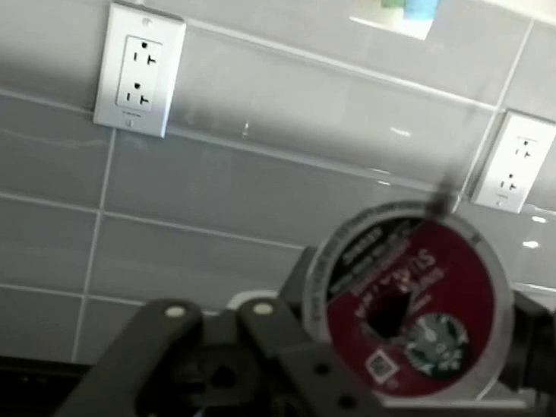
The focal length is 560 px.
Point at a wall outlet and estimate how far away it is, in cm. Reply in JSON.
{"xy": [525, 137], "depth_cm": 64.7}
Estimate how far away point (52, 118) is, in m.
0.539
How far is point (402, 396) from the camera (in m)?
0.134
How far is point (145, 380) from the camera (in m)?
0.097
